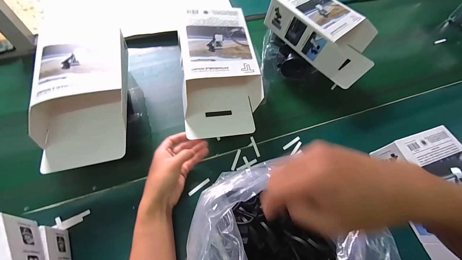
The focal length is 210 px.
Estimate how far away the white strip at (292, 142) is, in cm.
45.0
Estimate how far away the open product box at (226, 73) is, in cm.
40.9
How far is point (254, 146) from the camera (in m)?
0.437
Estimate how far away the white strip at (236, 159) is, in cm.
42.5
